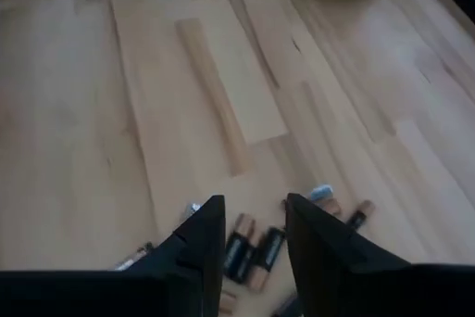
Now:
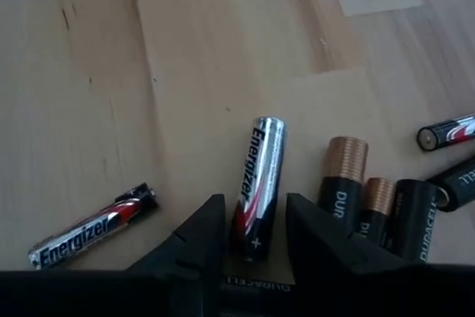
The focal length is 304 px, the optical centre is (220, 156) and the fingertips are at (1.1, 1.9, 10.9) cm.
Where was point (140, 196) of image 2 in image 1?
[148, 248]
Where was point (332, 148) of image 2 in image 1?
[239, 219]
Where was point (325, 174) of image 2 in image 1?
[234, 231]
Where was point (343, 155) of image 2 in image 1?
[240, 221]
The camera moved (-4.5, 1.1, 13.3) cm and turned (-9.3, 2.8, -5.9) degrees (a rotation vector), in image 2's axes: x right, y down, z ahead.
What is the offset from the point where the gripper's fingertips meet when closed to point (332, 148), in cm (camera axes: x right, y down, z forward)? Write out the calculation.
Same point in image 1: (239, 219)
Lens distortion: small
Without the rotation = (239, 219) rotated by (9.3, -2.8, 5.9) degrees = (220, 170)
Parallax in x = 220 - 332 = -112 px
Pixels from centre = 220 - 220 = 0 px
Depth = (focal length * move right - pixels from centre * move ahead) / parallax = (304 * (-4.5) - 0 * 13.3) / (-112) = (-1368 - 0) / (-112) = -1368 / (-112) = 12.2 cm
Right of the camera = (x - centre x) * depth / focal length = (332 - 220) * 12.2 / 304 = 4.5 cm
Down from the camera = (y - centre y) * depth / focal length = (148 - 156) * 12.2 / 304 = -0.3 cm
From the fingertips = (right, down, depth) - fingertips = (4.5, -0.3, 12.2) - (1.1, 1.9, 10.9) = (3.4, -2.2, 1.3) cm
Would the fingertips close on that exact spot? no
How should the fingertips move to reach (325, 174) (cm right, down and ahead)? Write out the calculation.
Same point in image 1: (234, 231)
Lens distortion: small
Without the rotation = (234, 231) rotated by (9.3, -2.8, 5.9) degrees = (214, 181)
Parallax in x = 214 - 325 = -111 px
Pixels from centre = 214 - 220 = -6 px
Depth = (focal length * move right - pixels from centre * move ahead) / parallax = (304 * (-4.5) - (-6) * 13.3) / (-111) = (-1368 - (-79.8)) / (-111) = -1288.2 / (-111) = 11.6 cm
Right of the camera = (x - centre x) * depth / focal length = (325 - 220) * 11.6 / 304 = 4.0 cm
Down from the camera = (y - centre y) * depth / focal length = (174 - 156) * 11.6 / 304 = 0.7 cm
From the fingertips = (right, down, depth) - fingertips = (4.0, 0.7, 11.6) - (1.1, 1.9, 10.9) = (2.9, -1.2, 0.7) cm
Would the fingertips close on that exact spot? maybe
